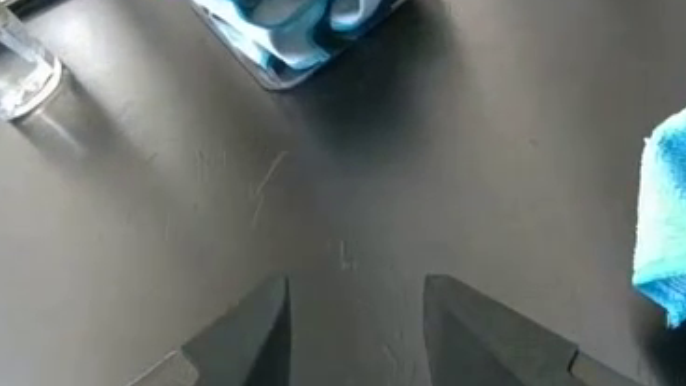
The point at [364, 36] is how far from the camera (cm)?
43.0
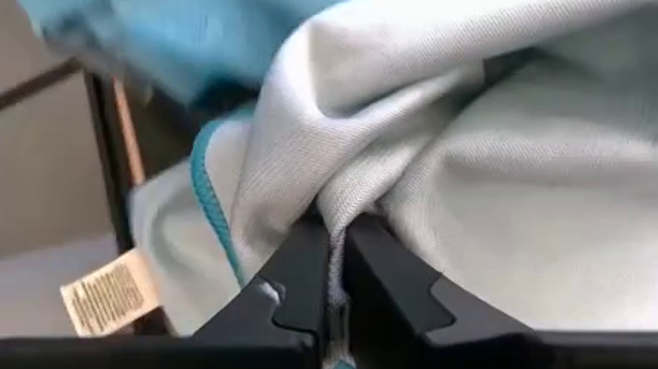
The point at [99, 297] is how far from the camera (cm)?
18.1
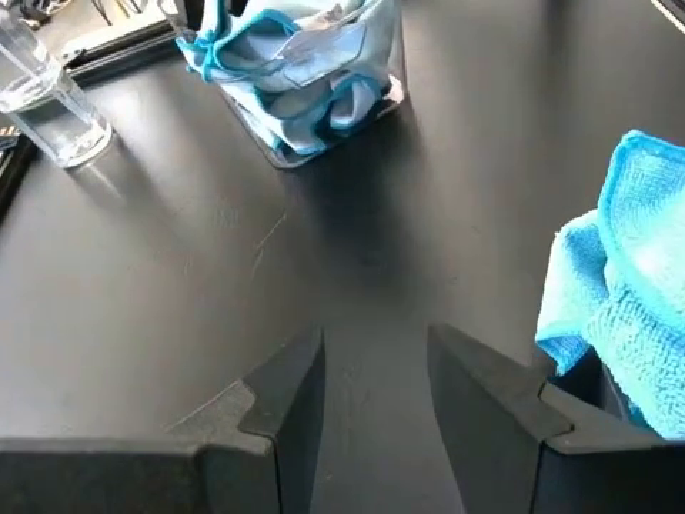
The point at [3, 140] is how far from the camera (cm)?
57.9
